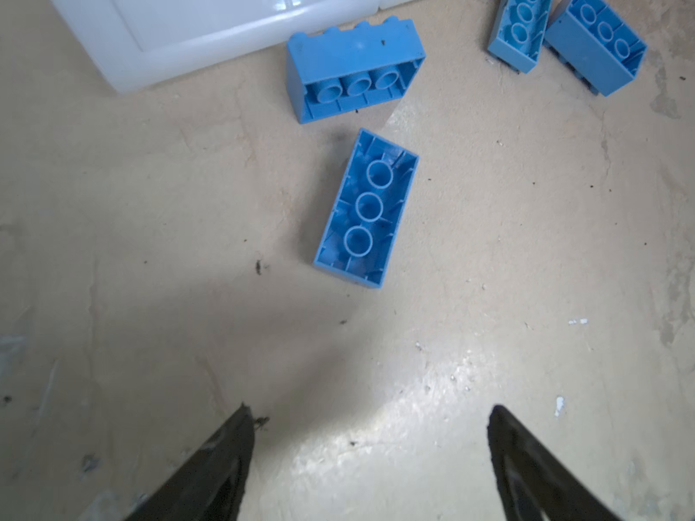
I need the blue lego seen at (350, 69) at the blue brick seen at (591, 38). Do I move it left or right in the picture?
right

Advancing 6.9 centimetres: do the gripper fingertips pass the blue lego seen at (350, 69)? (Y/N)
N

